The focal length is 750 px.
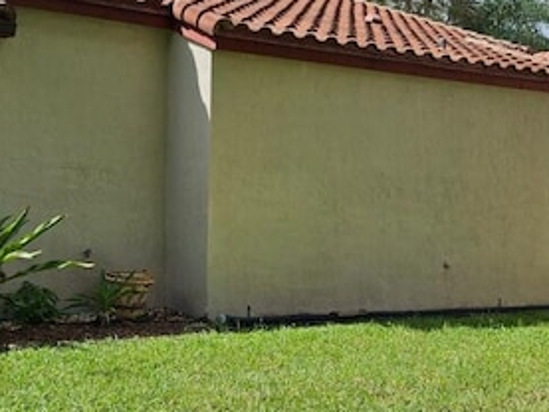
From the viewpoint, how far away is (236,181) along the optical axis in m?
9.55

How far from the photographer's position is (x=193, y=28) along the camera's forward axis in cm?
958

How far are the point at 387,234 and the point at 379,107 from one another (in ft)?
6.00

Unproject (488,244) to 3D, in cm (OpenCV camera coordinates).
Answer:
(329, 57, 1241)

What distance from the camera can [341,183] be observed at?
35.0 feet

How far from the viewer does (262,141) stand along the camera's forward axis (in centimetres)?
981

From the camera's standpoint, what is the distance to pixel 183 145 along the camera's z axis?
32.1 ft

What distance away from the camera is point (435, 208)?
11.7 meters

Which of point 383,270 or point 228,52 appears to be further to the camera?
point 383,270

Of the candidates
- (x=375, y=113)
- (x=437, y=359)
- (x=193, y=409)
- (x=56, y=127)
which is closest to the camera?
(x=193, y=409)

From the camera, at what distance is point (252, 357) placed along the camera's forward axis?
7.24 metres

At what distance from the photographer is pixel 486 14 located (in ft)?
125

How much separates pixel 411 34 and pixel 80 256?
7.18 m

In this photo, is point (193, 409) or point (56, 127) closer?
point (193, 409)

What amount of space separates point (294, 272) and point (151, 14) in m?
3.95

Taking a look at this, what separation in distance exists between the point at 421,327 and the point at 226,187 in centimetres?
295

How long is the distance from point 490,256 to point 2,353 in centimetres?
808

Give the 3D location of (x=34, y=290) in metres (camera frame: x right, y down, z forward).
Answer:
(-2.85, 1.00, 8.71)

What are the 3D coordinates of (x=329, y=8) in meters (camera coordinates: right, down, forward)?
(0.99, -3.60, 13.74)

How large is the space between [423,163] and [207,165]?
3.78 m

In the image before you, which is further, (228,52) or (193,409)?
(228,52)

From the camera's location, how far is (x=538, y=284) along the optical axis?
1304cm

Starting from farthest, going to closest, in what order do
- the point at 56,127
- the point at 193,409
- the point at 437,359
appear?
the point at 56,127
the point at 437,359
the point at 193,409
